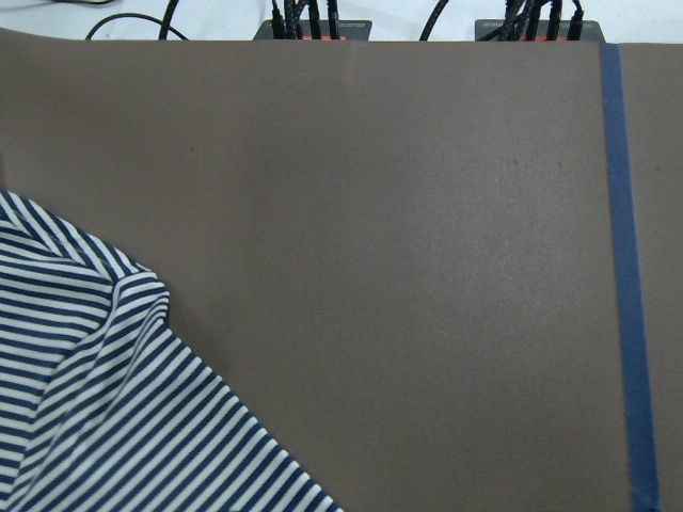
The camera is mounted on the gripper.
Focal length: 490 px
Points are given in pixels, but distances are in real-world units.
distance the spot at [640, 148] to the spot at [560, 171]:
4.2 cm.
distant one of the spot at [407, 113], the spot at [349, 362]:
The spot at [407, 113].
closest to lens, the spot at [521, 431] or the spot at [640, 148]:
The spot at [521, 431].
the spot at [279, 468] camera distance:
19.9 cm.
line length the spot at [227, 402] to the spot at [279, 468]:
3.5 cm.
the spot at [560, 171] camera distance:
24.0 cm.
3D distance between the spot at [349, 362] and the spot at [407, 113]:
13.5 cm.
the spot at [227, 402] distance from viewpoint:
21.1 cm.
